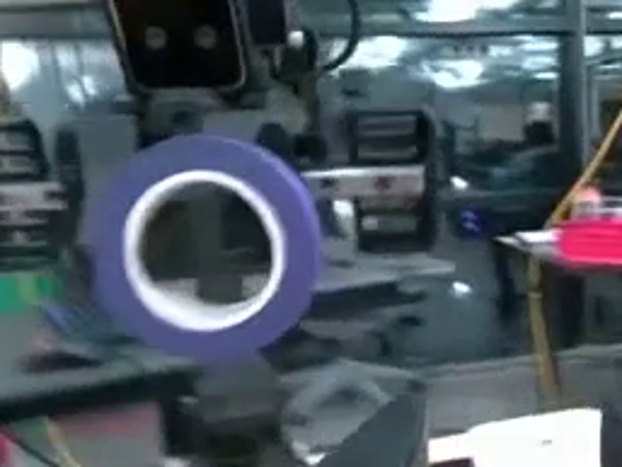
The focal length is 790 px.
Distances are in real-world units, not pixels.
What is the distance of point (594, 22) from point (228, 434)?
3.264 meters

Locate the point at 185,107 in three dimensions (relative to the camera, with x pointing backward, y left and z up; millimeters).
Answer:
(-296, 43, 45)

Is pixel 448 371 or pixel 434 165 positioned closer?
pixel 434 165

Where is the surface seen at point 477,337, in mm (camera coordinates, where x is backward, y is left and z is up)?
(-3566, -784, -485)

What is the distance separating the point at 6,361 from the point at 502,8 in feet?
9.293

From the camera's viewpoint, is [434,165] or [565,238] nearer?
[434,165]

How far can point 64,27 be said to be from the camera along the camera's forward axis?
337.0 centimetres

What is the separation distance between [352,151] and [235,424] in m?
0.472

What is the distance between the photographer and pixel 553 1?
3426mm

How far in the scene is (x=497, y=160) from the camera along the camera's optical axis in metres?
3.527

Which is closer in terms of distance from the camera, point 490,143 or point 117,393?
point 117,393

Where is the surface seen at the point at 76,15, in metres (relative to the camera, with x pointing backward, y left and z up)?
(-3.365, 0.904, 0.857)

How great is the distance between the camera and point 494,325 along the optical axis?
11.684 feet

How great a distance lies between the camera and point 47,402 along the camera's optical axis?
1.085 metres

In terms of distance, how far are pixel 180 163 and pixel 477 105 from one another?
11.192 feet

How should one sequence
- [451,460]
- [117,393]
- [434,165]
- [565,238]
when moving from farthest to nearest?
1. [565,238]
2. [117,393]
3. [451,460]
4. [434,165]

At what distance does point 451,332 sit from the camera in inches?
140.41

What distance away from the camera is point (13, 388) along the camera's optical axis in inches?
42.47

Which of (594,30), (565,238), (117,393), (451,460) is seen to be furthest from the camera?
(594,30)

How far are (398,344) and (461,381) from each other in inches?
13.37

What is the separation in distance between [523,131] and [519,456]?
2957mm

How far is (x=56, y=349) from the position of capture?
47.62 inches

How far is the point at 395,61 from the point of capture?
3.454 meters
